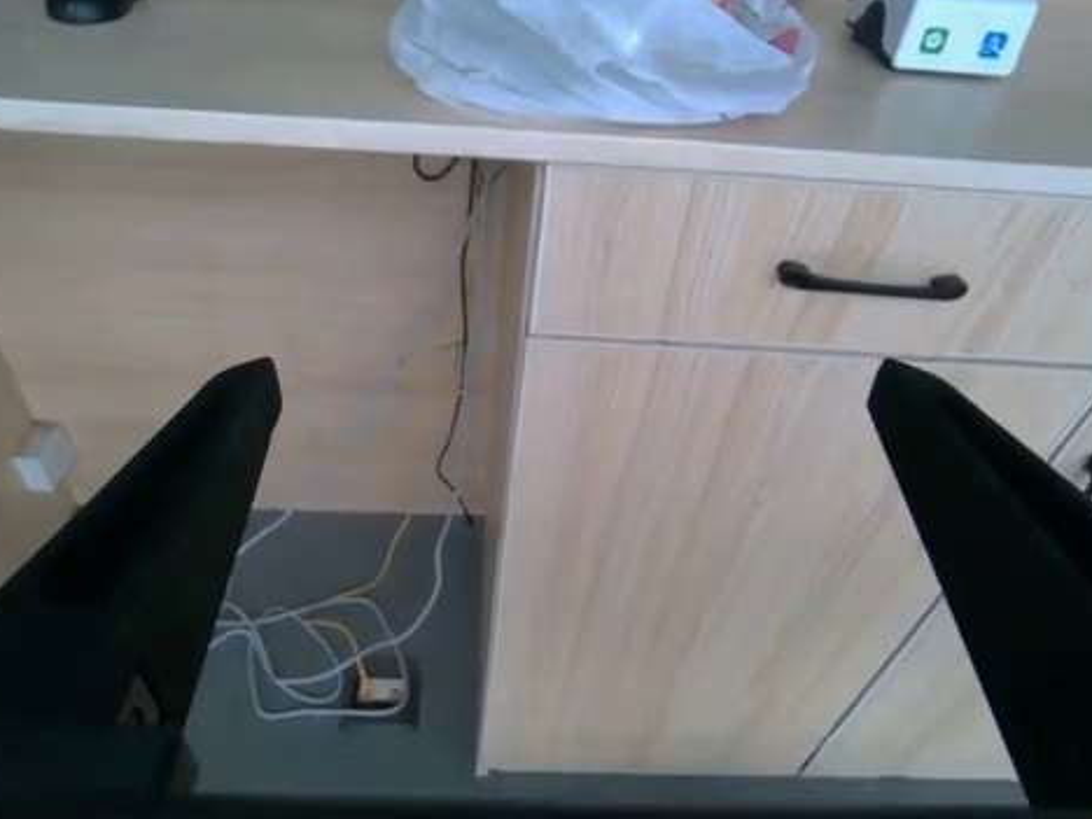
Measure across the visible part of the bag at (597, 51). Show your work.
True size ≈ 26.5 cm
Endpoints: (393, 51), (815, 51)
Size in pixels = 815 - 393 = 422 px
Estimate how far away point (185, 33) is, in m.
0.507
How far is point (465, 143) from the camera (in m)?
0.427
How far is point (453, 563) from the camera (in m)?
1.253
